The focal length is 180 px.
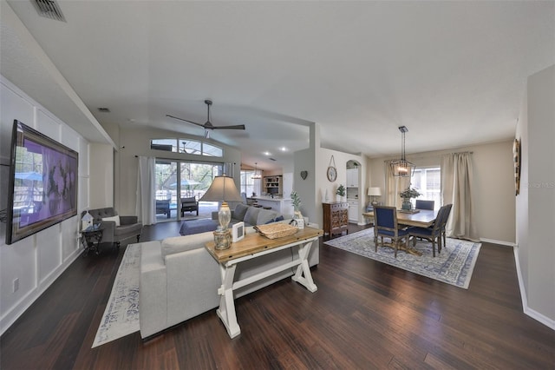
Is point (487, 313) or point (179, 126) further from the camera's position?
point (179, 126)

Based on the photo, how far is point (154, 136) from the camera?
19.8ft

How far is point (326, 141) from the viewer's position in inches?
217

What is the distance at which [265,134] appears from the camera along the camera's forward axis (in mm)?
5566

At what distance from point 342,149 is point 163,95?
5168mm

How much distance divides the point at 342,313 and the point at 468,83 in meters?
3.21

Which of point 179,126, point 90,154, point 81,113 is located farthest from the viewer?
point 179,126

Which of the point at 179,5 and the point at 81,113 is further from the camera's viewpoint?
the point at 81,113

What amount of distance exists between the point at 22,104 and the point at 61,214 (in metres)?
1.35

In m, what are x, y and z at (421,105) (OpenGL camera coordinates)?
(2.33, 1.29, -2.93)

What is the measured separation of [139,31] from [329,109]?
2920mm

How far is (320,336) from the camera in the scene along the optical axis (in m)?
1.56

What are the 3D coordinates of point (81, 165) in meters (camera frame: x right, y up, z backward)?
(-3.95, 0.39, -3.64)

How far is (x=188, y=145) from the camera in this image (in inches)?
266

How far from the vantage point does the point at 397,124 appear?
3713 millimetres

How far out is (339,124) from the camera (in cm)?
409

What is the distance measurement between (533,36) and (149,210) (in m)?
8.04

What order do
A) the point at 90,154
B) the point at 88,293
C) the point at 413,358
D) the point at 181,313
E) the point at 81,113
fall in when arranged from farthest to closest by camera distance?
the point at 90,154 > the point at 81,113 > the point at 88,293 > the point at 181,313 > the point at 413,358

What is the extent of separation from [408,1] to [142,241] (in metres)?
5.63

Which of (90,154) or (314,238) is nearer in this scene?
(314,238)

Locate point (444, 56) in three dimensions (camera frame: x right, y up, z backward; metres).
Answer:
(1.81, 1.39, -1.95)

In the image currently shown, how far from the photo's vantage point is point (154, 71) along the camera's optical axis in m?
2.58

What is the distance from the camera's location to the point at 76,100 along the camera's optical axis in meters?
2.36
